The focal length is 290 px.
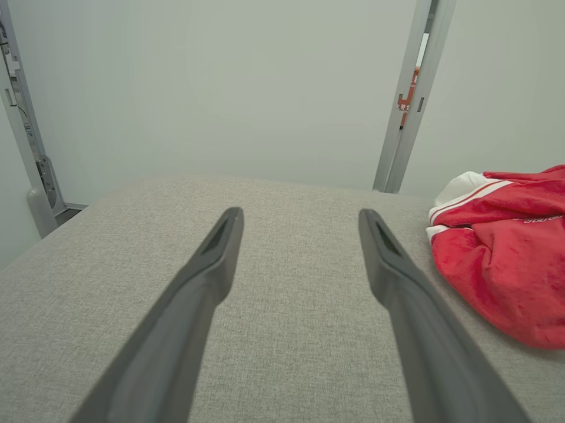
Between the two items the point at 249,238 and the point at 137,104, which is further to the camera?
the point at 137,104

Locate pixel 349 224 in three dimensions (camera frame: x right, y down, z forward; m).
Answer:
(0.089, 0.017, 0.376)

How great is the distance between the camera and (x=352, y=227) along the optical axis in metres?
0.37

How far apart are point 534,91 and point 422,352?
0.86m

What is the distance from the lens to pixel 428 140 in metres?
0.71

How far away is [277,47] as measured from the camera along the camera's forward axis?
64.3 cm

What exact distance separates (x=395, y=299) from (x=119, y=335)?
23.1 cm

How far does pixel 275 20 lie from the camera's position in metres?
0.62

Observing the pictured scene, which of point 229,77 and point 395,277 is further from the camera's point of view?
point 229,77

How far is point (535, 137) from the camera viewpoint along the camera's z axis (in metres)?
0.68

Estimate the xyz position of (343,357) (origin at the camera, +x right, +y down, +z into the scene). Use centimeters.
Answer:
(4.7, 11.3, 22.2)

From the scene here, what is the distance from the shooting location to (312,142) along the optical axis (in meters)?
0.74

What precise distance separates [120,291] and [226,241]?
8.89 inches

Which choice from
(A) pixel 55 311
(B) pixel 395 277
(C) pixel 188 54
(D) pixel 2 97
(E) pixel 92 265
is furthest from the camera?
(C) pixel 188 54

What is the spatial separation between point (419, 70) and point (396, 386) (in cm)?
67.4

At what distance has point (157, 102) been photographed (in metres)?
0.73

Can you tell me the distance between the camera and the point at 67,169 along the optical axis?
0.84 metres

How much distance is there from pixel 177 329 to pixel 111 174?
3.015ft

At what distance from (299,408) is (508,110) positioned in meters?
0.80

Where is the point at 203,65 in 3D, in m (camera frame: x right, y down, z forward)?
(-0.188, -0.350, 0.675)

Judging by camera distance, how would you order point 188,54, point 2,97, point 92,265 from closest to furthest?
point 92,265 < point 2,97 < point 188,54

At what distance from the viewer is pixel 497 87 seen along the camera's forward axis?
2.096 ft

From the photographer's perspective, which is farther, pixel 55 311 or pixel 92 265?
pixel 92 265
